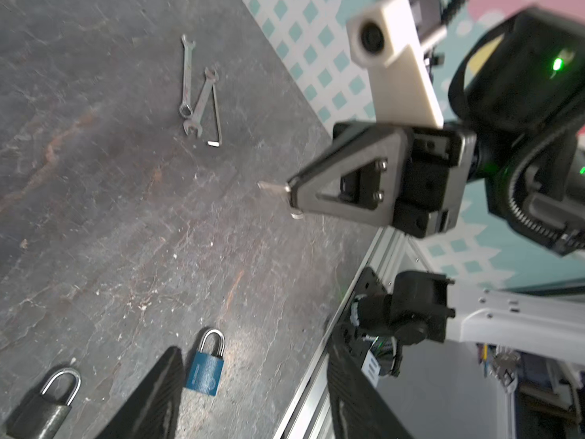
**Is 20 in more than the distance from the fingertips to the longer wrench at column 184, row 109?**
Yes

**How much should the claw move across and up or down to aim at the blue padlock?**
2.0 in to the left / 7.5 in down

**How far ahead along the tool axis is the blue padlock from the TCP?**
4.9 in

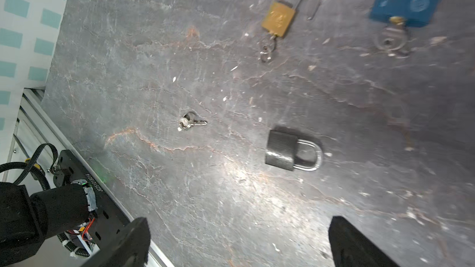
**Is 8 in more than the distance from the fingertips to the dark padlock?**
Yes

